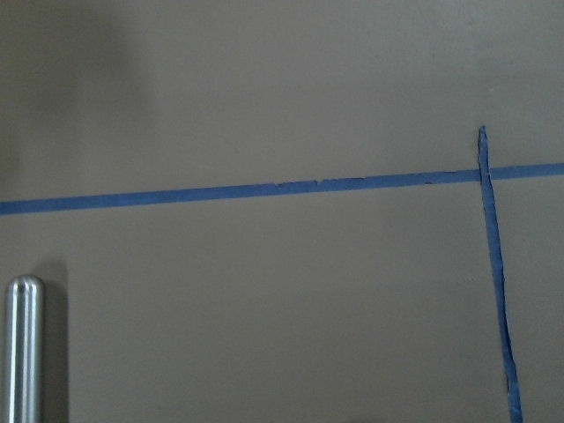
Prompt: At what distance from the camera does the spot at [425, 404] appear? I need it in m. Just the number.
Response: 0.300

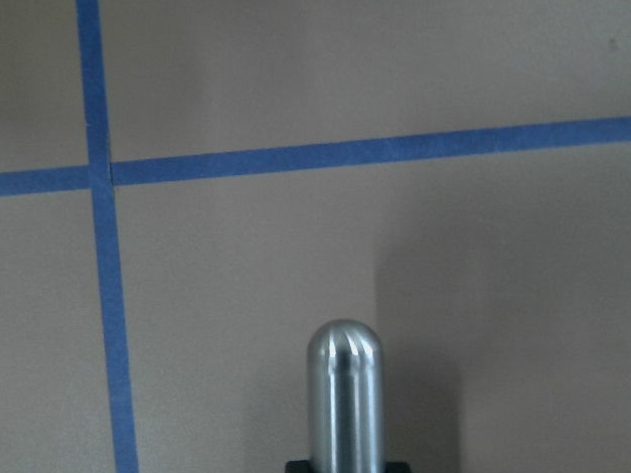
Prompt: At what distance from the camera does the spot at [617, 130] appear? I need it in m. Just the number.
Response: 0.176

